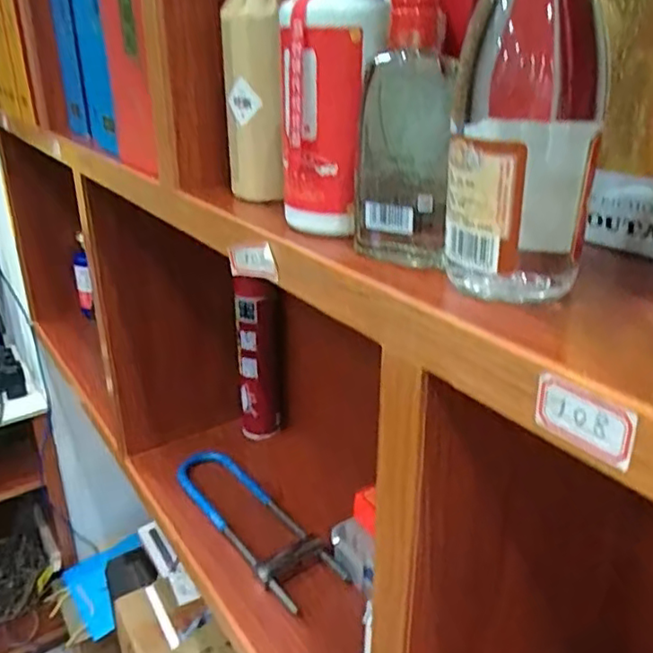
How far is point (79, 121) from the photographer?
42.47 inches

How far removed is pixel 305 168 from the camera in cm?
40.3

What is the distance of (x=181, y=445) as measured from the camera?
1.026 m

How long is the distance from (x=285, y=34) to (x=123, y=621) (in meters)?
1.109

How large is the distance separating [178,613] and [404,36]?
106.9 centimetres

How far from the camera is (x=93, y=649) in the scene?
186.2 centimetres

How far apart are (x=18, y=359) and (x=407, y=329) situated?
1616mm

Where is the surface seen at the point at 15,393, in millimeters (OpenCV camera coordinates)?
(-815, 174, 1676)

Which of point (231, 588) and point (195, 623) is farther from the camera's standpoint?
point (195, 623)

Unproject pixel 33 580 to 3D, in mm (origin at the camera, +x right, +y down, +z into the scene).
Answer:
(-876, 760, 1929)

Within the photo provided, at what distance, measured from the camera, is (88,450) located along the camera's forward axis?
170.2cm

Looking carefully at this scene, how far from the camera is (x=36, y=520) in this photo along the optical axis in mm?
2058

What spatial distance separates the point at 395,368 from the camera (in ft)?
1.131

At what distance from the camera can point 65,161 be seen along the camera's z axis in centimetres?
86.3

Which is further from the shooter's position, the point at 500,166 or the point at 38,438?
the point at 38,438

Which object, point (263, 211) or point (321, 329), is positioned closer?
point (263, 211)

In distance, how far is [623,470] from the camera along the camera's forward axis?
9.26 inches

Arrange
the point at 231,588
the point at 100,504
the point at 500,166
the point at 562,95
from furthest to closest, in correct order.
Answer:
the point at 100,504
the point at 231,588
the point at 562,95
the point at 500,166

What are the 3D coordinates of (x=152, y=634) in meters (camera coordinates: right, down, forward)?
(-0.311, 0.551, 1.147)

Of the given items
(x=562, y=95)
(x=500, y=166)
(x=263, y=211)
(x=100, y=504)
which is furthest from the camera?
(x=100, y=504)

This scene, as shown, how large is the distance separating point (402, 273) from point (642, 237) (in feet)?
0.507

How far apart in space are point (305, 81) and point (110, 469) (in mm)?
1577

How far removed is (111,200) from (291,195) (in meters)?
0.434
